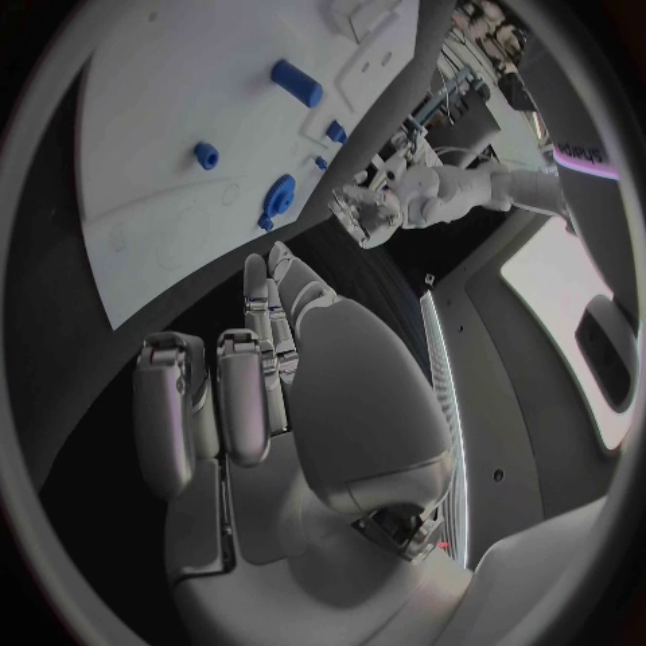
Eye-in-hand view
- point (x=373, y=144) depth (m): 0.439
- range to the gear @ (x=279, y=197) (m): 0.233
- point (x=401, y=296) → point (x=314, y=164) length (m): 1.968
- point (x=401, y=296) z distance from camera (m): 1.974
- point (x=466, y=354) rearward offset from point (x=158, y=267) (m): 1.400
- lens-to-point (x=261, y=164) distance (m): 0.170
